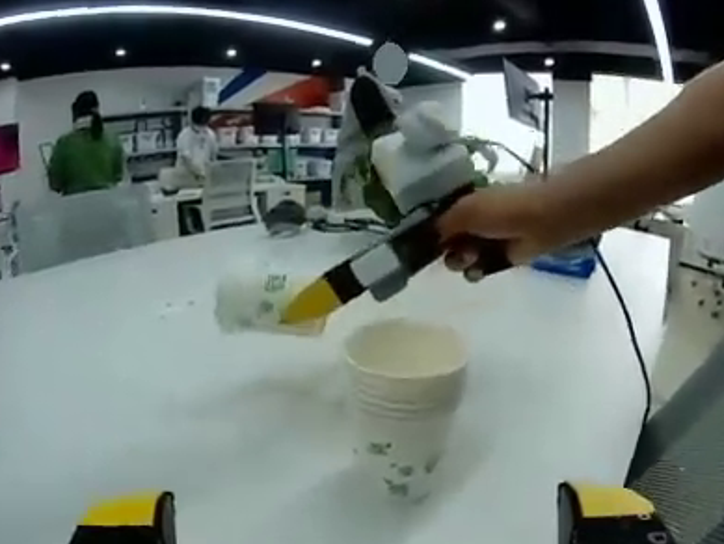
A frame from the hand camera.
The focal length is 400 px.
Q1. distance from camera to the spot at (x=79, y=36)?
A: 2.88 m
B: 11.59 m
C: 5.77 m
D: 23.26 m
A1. A: 2.88 m

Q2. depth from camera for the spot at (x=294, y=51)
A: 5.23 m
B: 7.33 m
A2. A: 5.23 m

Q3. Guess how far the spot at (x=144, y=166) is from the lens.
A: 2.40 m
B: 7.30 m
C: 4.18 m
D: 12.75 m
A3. C: 4.18 m

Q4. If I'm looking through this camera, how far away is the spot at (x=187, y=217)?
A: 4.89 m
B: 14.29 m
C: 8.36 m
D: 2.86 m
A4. D: 2.86 m

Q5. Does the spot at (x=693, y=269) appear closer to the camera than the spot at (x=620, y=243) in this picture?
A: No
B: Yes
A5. A: No

